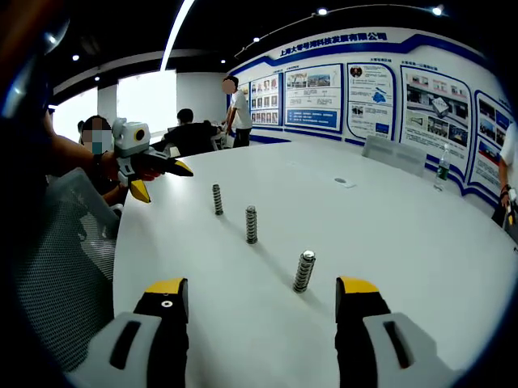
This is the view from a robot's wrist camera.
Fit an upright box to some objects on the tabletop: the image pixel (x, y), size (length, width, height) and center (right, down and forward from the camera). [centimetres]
metal spring: [307, 259]; [1.4, 1.0, 5.8]; [4.5, 8.3, 15.8] cm

